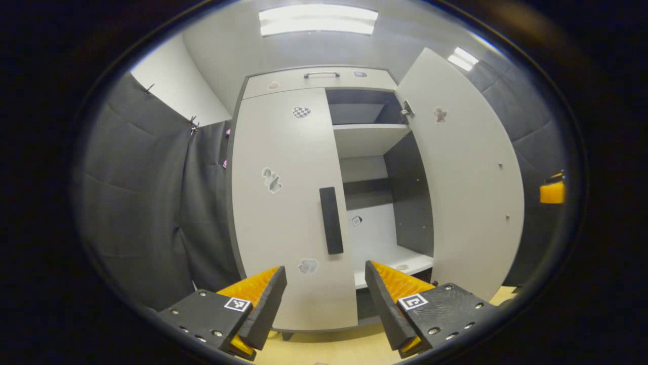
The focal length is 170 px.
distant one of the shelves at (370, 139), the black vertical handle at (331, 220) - The shelves
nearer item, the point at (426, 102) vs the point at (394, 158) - The point at (426, 102)
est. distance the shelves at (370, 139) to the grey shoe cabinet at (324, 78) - 273mm
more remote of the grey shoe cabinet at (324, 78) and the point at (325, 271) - The grey shoe cabinet at (324, 78)
